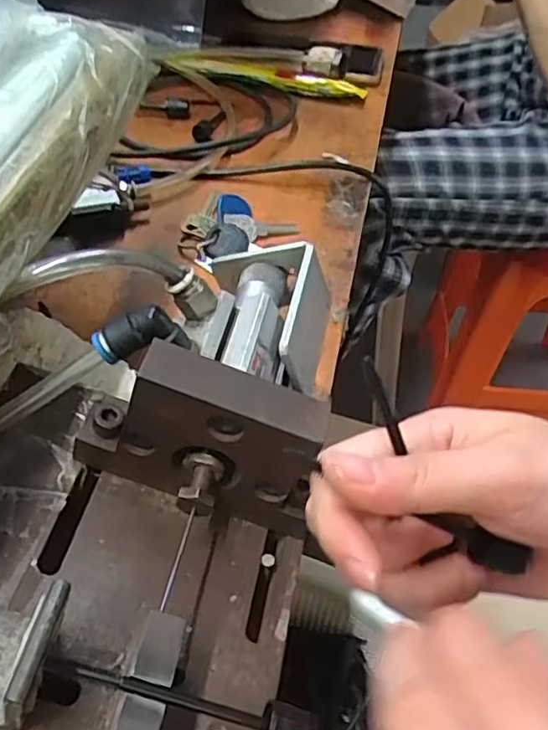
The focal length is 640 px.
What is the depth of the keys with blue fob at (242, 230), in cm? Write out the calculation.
Opposite edges: (183, 253), (296, 224)
True size ~ 8.3 cm
Apparent size = sqrt((296 - 183)**2 + (253 - 224)**2) = 117 px
Distance = focal length * true size / apparent size = 640 * 8.3 / 117 = 45.4 cm
